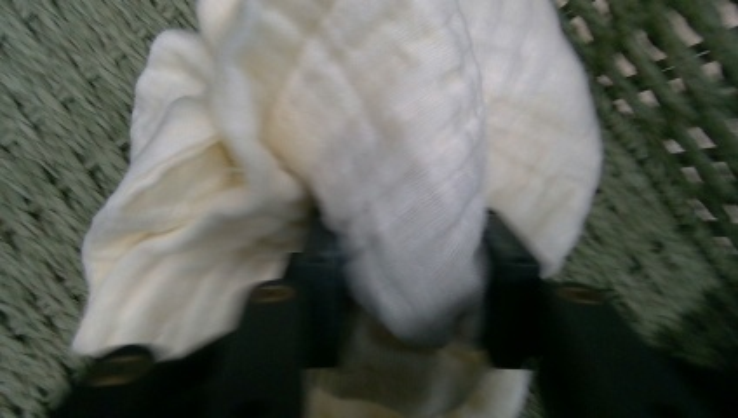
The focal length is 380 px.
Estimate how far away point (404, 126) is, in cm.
8.0
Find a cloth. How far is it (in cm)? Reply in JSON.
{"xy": [392, 112], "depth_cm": 8.0}
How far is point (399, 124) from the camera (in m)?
0.080
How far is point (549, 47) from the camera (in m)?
0.090
